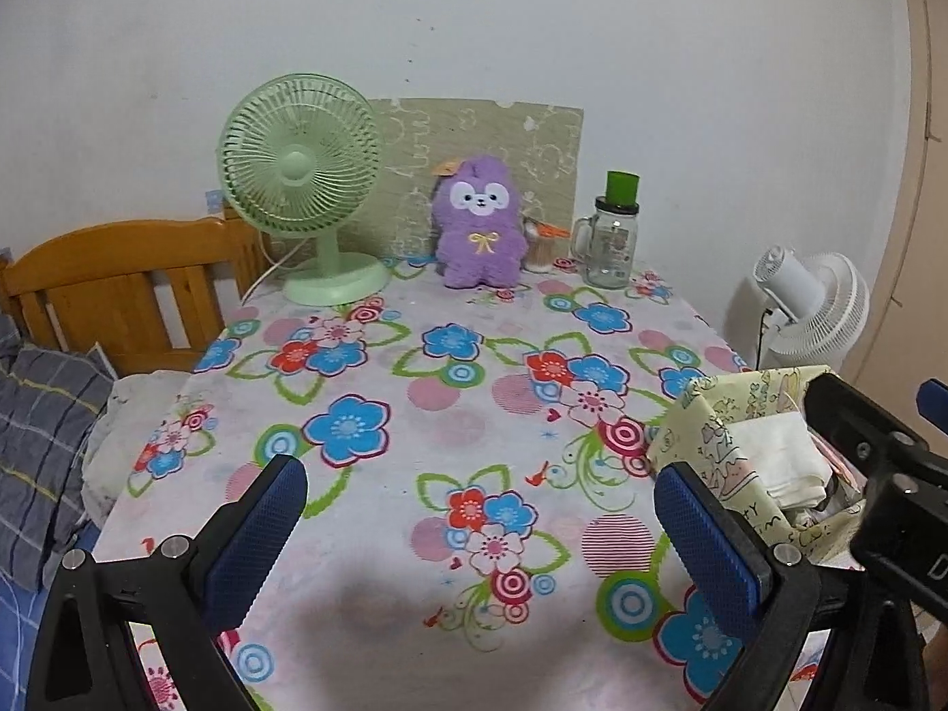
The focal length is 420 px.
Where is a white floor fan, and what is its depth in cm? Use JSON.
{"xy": [820, 291], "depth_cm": 65.8}
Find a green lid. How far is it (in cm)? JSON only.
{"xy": [619, 183], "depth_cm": 58.4}
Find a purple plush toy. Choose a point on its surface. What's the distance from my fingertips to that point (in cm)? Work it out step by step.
Where the fingertips would meet: pixel (477, 448), depth ≈ 13.1 cm
Purple plush toy: pixel (475, 205), depth ≈ 61.6 cm
Ahead = object depth − fingertip depth = 61.6 − 13.1 = 48.5 cm
Right of the fingertips ≈ -0.4 cm
Down from the fingertips ≈ -23.7 cm
Total distance = √(ahead² + right² + down²) = √(48.5² + (-0.4)² + (-23.7)²) = 54.0 cm
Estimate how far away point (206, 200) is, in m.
0.63
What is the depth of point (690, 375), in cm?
46.1
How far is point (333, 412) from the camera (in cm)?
38.9
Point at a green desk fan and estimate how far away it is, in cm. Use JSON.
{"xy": [297, 153], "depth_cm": 41.9}
